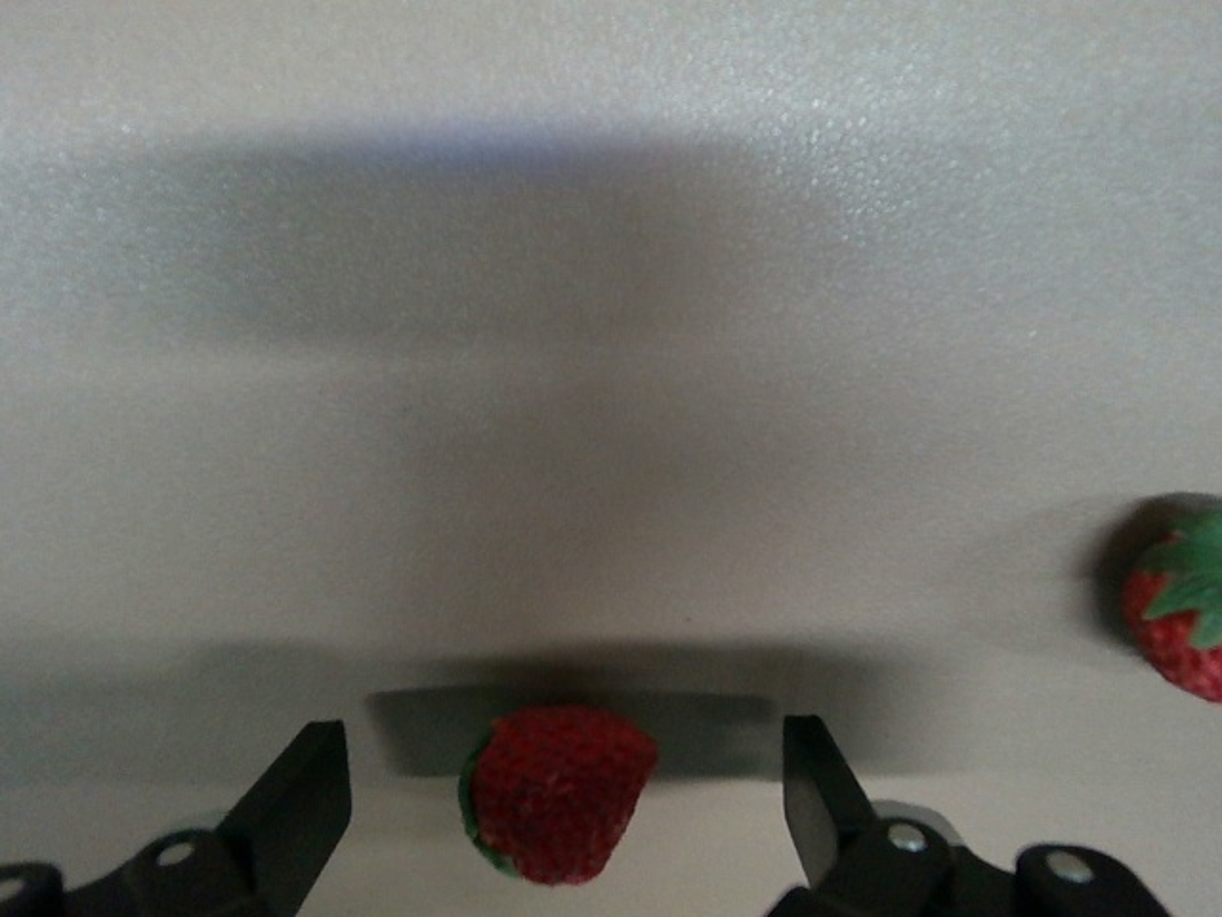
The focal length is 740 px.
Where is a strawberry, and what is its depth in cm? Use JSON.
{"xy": [548, 791], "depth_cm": 12.6}
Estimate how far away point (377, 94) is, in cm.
11.1
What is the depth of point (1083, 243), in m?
0.114
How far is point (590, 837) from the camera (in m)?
0.128
